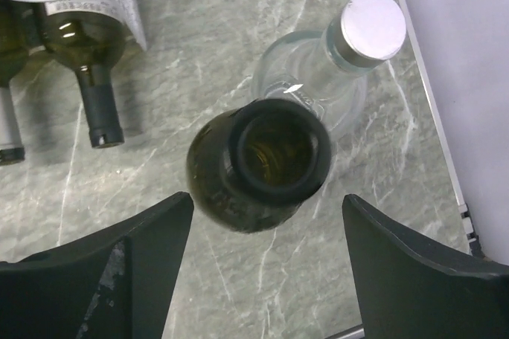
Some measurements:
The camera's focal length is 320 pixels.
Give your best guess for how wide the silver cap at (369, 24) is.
Best guess: 35 millimetres.
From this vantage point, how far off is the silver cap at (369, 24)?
Looks like 146 millimetres.
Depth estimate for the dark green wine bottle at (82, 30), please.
I'd estimate 289 millimetres.
